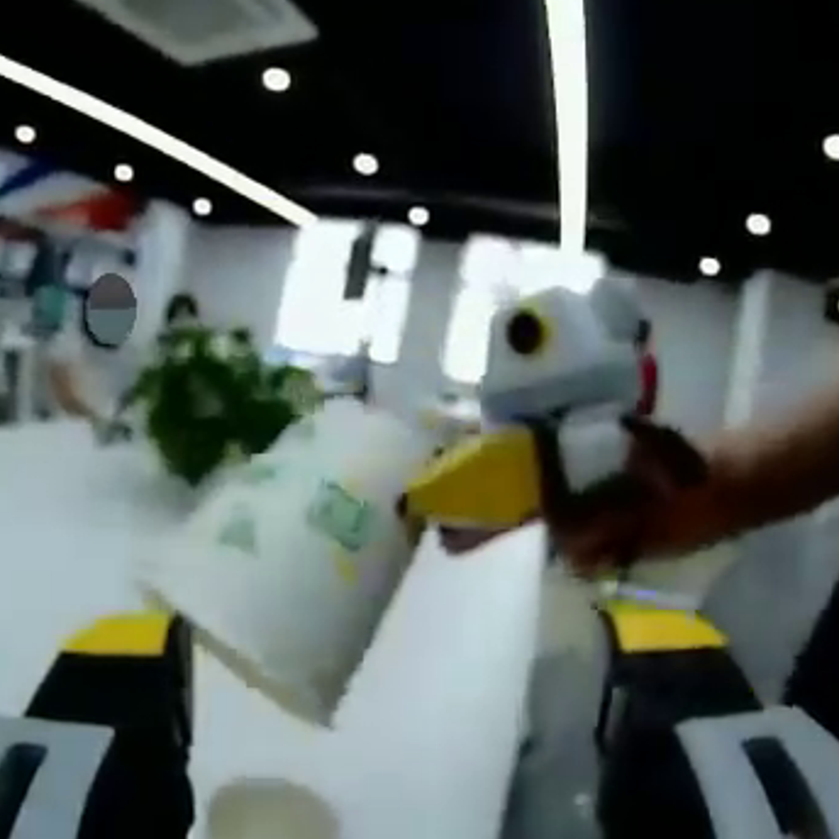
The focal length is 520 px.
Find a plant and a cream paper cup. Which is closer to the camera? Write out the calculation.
Plant: at (218, 406), depth ≈ 77.3 cm
Cream paper cup: at (284, 569), depth ≈ 12.1 cm
Compare the depths: 12.1 < 77.3
Answer: cream paper cup
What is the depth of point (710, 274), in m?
4.667
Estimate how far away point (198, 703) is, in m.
0.385
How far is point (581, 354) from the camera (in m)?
0.232
